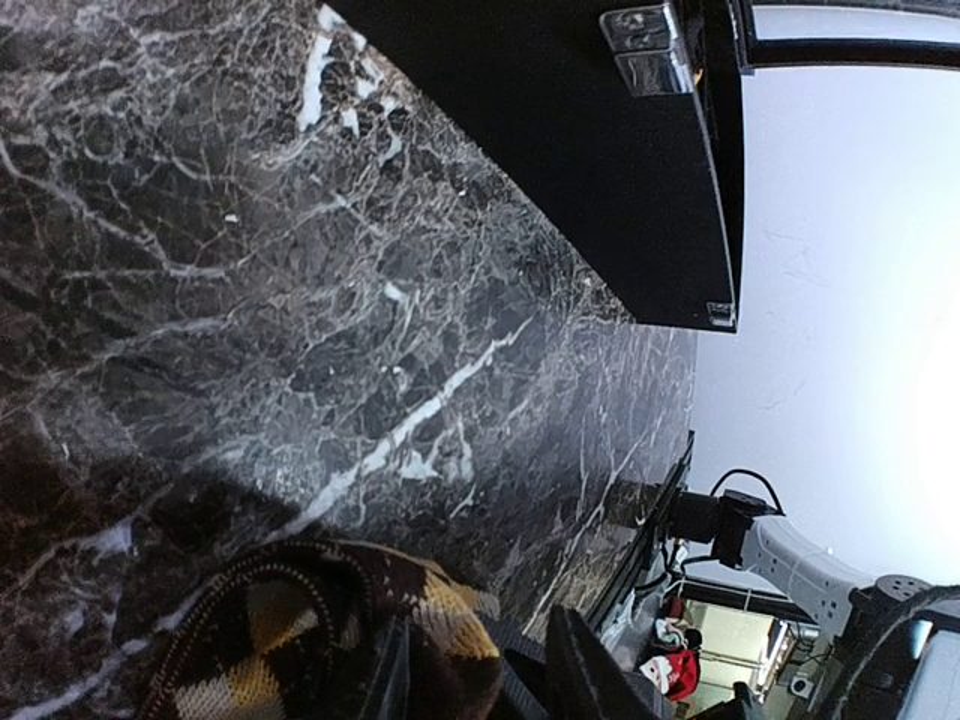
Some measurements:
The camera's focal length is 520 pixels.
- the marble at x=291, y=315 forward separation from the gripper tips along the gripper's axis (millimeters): 44
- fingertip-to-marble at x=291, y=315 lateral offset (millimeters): 43 left
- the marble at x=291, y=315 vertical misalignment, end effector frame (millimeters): 51 up
